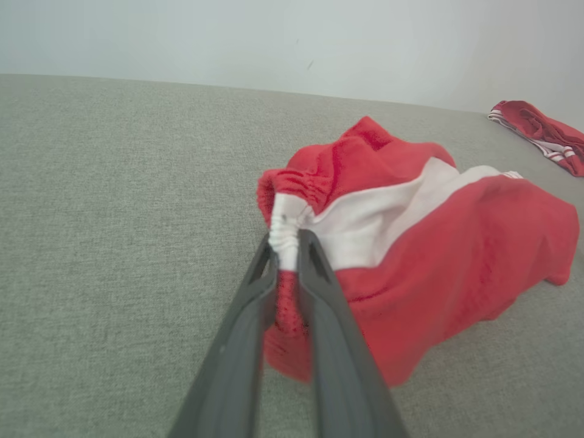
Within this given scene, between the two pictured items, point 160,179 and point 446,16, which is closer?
point 160,179

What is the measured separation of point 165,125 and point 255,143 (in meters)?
0.08

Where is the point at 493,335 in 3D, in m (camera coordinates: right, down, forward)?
(0.128, 0.074, 0.184)

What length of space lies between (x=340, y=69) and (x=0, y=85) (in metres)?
0.52

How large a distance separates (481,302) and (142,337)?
18.3cm

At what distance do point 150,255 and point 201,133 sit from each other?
0.453 feet

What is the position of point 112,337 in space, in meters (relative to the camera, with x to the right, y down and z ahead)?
(-0.086, 0.057, 0.135)

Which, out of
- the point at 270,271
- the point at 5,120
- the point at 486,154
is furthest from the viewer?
the point at 486,154

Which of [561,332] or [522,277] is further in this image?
[561,332]

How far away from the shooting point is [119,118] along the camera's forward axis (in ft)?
0.86

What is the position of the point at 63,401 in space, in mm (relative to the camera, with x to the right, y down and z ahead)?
(-97, 77, 115)

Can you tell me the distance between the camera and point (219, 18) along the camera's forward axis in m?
0.48

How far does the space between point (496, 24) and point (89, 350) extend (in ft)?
2.75

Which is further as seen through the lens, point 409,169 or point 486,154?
point 486,154

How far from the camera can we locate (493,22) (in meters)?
0.60

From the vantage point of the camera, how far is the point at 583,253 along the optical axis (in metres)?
0.26

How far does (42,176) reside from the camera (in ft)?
0.64

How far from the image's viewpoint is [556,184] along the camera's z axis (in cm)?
35.1

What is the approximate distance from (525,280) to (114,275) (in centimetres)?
24.1

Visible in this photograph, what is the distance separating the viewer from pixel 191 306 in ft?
0.50

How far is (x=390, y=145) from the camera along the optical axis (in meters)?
0.15

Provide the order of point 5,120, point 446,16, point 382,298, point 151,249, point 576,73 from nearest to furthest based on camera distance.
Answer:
point 382,298
point 151,249
point 5,120
point 446,16
point 576,73

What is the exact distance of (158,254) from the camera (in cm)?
17.0
